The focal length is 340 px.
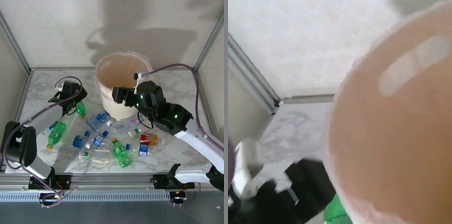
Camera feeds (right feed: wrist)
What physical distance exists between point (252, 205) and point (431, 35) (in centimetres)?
25.5

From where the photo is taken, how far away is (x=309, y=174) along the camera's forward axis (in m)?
0.377

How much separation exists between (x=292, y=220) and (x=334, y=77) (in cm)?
49.0

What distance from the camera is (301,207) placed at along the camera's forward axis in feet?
1.215

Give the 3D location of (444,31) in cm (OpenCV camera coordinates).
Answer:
(10.4, -8.0, 33.4)

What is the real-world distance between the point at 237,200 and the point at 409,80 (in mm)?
217

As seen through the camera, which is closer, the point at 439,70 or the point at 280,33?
the point at 439,70

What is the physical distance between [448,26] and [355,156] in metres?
0.160

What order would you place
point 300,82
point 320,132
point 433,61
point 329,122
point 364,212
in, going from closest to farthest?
point 364,212
point 329,122
point 433,61
point 320,132
point 300,82

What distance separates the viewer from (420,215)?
392mm

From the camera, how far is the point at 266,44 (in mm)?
820

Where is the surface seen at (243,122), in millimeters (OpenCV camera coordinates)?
(-249, 30, 906)

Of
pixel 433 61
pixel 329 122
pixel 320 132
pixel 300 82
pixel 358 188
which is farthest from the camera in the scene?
pixel 300 82

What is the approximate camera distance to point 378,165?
33.0cm

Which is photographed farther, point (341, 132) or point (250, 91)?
point (250, 91)

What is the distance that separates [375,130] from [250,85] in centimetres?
65.6

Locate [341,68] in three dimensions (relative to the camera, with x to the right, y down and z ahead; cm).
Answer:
(0.6, -9.7, 77.9)

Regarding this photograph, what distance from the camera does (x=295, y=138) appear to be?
2.570ft

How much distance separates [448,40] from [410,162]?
139 millimetres

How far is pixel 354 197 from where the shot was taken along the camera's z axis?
0.212 metres

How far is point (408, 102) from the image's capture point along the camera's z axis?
35.6cm

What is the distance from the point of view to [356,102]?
30.9 cm

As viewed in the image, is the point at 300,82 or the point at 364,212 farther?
the point at 300,82
